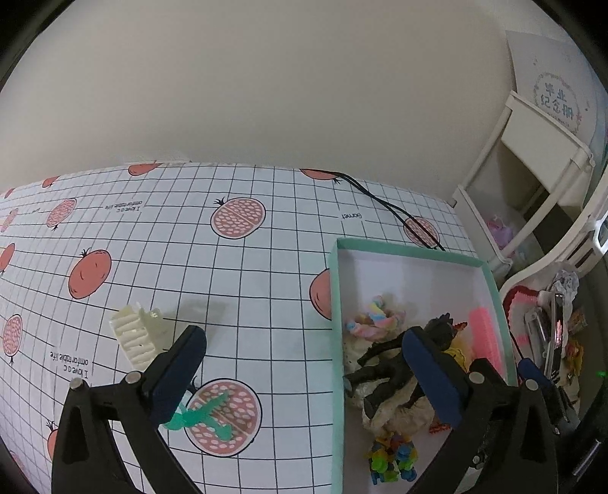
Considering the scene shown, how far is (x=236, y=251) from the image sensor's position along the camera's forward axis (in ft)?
0.773

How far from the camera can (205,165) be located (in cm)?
30.9

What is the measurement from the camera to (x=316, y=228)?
10.79 inches

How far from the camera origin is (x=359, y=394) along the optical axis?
0.462ft

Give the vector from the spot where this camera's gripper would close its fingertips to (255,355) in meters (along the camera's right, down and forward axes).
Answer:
(-0.039, 0.044, 0.050)

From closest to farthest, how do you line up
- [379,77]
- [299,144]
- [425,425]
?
1. [425,425]
2. [379,77]
3. [299,144]

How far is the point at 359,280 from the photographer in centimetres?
23.5

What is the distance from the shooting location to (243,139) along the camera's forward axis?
0.366m

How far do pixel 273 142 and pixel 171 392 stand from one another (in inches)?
15.82

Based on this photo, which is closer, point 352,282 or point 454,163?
point 352,282

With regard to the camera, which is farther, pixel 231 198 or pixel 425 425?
pixel 231 198

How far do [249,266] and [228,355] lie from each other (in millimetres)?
90

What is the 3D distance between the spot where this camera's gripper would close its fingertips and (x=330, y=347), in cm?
8.2

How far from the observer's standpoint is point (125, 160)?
349 mm

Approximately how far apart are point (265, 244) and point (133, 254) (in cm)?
15.1

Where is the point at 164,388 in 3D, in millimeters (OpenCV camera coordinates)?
(-49, 45, 63)

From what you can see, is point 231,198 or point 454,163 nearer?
point 231,198

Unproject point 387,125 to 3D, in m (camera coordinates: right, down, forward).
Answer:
(0.150, -0.239, 0.345)

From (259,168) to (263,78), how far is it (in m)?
0.153

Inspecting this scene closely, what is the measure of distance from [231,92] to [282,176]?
6.81 inches

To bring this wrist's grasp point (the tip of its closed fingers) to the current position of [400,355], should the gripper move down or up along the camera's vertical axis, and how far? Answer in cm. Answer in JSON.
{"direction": "down", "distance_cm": 3.3}

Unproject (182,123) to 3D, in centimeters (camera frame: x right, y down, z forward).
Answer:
(-21.1, -24.1, 32.1)

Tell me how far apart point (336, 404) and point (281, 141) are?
1.292 feet

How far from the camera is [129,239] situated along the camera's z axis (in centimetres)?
21.8

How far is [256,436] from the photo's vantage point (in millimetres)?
141

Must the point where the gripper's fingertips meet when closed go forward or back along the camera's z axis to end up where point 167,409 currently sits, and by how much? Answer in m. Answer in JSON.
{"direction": "back", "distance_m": 0.069}

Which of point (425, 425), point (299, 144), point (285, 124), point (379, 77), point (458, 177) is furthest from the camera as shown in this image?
point (458, 177)
